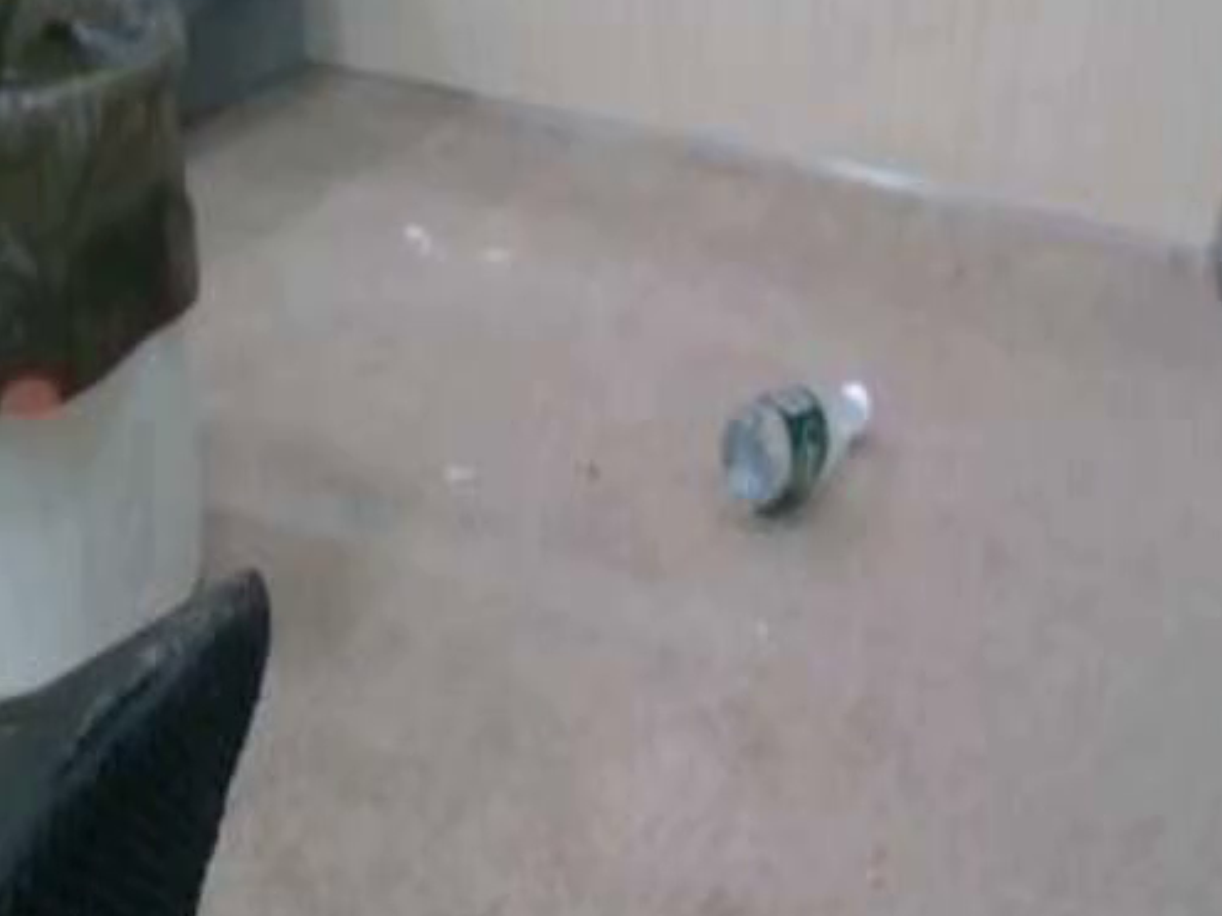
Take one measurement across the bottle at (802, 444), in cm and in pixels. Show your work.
Actual span ≈ 7.6 cm
Edge pixels: (759, 401), (829, 471)
Span in the image = √((829 - 759)² + (471 - 401)²) = 99 px
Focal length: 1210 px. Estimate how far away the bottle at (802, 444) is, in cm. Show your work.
Distance from the camera = focal length × actual span / span in the image = 1210 × 7.6 / 99 = 92.9 cm
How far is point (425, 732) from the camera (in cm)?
69.1
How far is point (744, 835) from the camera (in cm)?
63.7
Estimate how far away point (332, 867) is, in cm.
61.0
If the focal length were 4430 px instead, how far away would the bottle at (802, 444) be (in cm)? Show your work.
Distance from the camera = focal length × actual span / span in the image = 4430 × 7.6 / 99 = 340.1 cm
